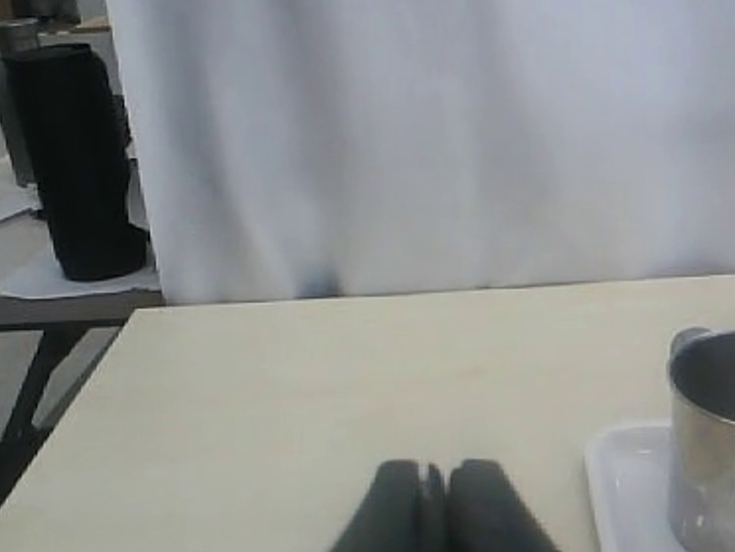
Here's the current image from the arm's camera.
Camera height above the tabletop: 29 cm
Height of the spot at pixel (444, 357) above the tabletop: 0 cm
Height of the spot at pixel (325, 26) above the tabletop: 21 cm
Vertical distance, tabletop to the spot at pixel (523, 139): 12 cm
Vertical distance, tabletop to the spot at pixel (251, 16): 22 cm
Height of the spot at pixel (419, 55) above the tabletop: 18 cm
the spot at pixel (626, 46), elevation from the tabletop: 18 cm
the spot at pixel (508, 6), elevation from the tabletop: 21 cm
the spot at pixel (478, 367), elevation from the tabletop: 0 cm
